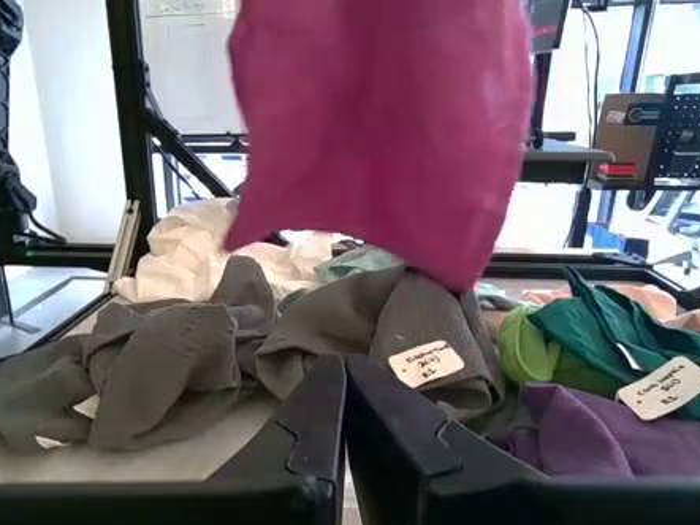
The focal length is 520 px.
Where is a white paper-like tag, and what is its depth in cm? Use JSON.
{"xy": [678, 381], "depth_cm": 33.9}
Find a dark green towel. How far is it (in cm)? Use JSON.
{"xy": [597, 319], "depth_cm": 42.2}
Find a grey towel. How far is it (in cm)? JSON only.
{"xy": [382, 311], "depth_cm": 43.5}
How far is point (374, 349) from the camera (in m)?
0.418
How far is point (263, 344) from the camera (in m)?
0.436
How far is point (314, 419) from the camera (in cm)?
7.5
